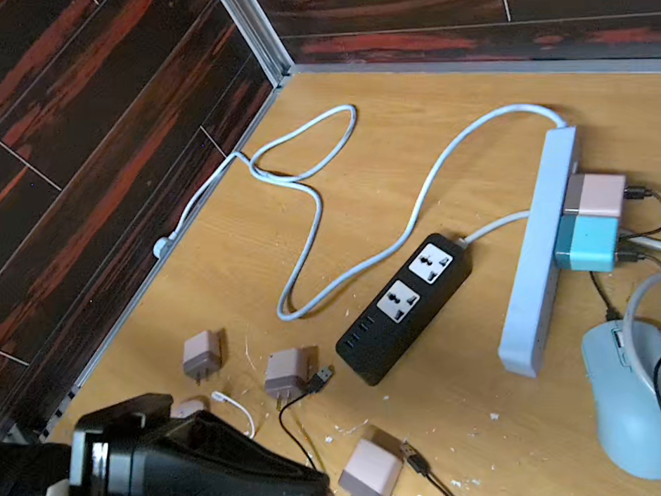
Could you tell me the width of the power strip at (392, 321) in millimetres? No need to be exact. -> about 56 mm
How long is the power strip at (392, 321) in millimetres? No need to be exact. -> about 158 mm
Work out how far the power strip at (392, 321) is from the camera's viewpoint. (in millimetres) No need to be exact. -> about 469 mm
